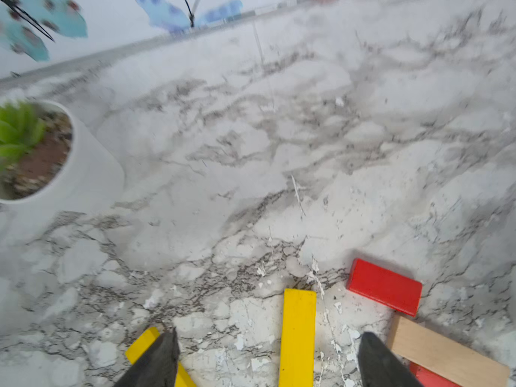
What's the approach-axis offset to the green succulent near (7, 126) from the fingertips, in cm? 13.7cm
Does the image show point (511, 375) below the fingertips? yes
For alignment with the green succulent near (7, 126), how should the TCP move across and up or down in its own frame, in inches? left: 7.8in, up: 1.8in
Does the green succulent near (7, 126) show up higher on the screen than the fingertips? yes
